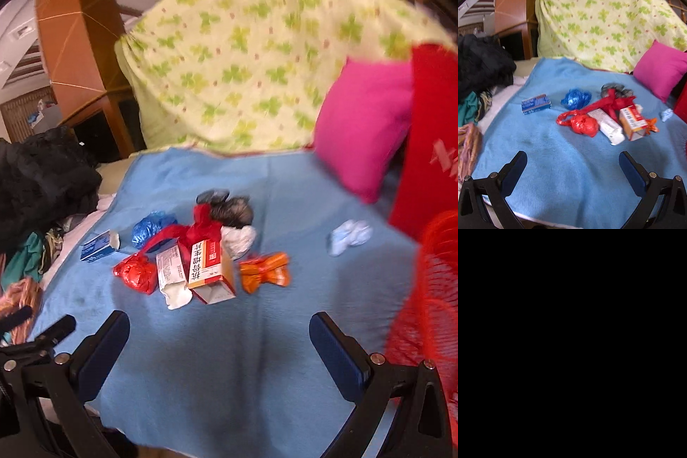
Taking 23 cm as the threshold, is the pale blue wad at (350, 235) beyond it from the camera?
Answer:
yes
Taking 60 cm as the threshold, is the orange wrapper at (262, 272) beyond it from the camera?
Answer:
no
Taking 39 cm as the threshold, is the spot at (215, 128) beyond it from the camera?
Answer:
yes
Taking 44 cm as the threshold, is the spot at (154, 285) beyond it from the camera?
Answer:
no
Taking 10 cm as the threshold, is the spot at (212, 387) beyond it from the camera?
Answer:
yes
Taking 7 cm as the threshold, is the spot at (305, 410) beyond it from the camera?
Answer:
yes
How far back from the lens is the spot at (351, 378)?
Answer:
Around 5.8 cm.
